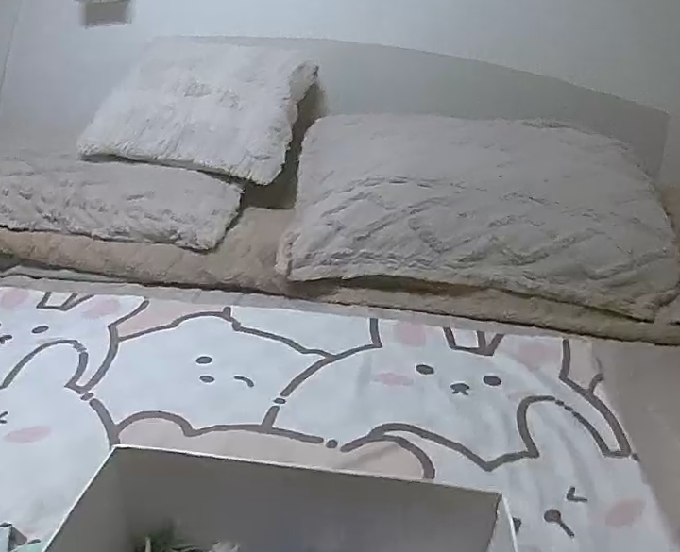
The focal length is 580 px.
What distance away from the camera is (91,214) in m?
0.94

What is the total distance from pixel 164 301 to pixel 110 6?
83.4cm

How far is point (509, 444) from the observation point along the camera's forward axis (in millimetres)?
586

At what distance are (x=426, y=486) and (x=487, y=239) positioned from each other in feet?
2.04

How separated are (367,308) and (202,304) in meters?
0.25

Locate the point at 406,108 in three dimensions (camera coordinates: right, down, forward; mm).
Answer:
(149, -377, 1255)

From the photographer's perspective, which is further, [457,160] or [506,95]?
[506,95]

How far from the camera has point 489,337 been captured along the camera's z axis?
0.82 meters

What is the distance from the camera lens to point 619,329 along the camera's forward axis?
86.1 cm

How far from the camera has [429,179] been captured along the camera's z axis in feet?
3.18

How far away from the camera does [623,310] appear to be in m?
0.87

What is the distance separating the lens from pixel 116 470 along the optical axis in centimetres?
35.7

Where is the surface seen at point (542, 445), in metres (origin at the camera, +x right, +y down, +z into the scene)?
(0.222, 0.173, 0.586)

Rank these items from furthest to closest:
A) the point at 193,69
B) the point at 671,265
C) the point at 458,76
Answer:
the point at 458,76, the point at 193,69, the point at 671,265

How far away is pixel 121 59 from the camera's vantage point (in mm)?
1256

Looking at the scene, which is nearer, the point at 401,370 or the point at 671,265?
the point at 401,370

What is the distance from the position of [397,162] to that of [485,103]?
0.38 m

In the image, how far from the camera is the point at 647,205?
3.147ft

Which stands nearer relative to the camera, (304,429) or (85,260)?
(304,429)

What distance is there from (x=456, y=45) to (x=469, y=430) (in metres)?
0.92

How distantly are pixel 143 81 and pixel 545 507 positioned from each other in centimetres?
103.4

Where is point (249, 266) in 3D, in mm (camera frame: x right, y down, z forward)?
(-142, -17, 925)

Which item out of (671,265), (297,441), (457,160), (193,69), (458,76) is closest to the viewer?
(297,441)
